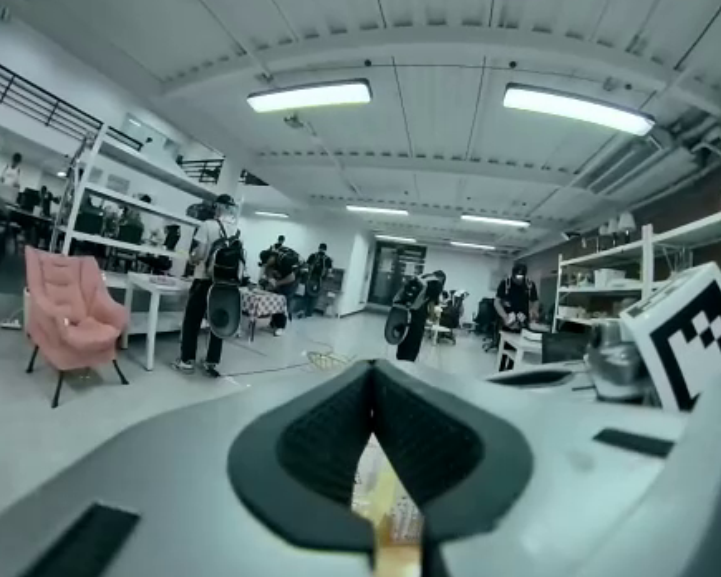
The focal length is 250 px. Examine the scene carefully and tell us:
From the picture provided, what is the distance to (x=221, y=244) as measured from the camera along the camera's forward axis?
6.498 ft

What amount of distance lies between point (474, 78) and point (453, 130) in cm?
77.1

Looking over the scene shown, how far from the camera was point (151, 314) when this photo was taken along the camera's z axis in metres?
1.781

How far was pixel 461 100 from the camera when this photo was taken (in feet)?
5.814

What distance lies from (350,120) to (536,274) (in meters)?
4.609

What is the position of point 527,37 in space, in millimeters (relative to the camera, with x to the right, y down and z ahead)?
(1089, -1527, 900)

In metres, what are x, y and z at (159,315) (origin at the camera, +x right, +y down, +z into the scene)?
(-2.479, 0.436, 2.685)

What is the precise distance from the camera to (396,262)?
4996mm

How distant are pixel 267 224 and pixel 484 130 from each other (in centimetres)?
441.9

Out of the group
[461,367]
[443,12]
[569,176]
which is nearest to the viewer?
[443,12]

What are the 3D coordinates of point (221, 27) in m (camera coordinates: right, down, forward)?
(-1.168, -2.043, 1.183)

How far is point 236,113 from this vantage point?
96.78 inches

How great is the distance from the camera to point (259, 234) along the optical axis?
16.755 feet

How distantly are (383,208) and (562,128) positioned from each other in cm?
308.8

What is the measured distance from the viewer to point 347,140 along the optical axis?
2830mm

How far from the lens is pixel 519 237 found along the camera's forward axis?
14.196 ft

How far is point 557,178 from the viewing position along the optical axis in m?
2.505

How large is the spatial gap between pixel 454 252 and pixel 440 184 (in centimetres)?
162.1

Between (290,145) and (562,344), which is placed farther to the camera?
(290,145)

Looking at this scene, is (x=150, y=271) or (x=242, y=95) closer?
(x=242, y=95)

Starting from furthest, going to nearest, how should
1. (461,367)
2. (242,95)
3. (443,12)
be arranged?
1. (461,367)
2. (242,95)
3. (443,12)

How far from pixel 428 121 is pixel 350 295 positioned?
3.353 m

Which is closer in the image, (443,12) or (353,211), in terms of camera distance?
(443,12)
